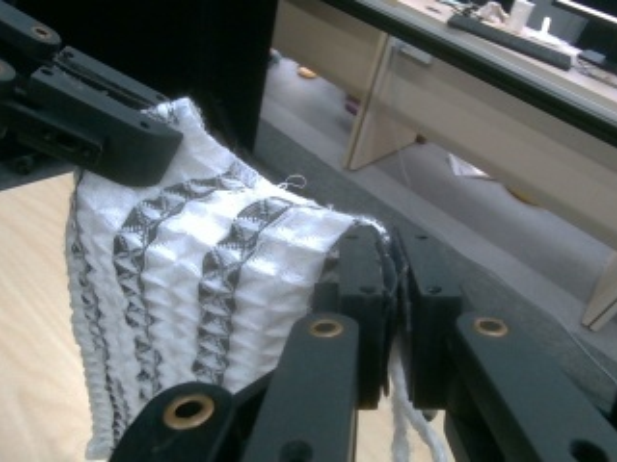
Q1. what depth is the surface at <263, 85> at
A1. 1514 mm

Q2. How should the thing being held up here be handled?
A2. Grip it firmly by its edges and move it gently so it doesn't snag or slip.

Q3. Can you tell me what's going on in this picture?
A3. Two black robotic grippers hold up a white cloth with dark patterned stripes over a light wooden table, with office desks in the background.

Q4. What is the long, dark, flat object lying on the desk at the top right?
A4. A computer keyboard

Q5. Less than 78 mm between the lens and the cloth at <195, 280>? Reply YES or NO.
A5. NO

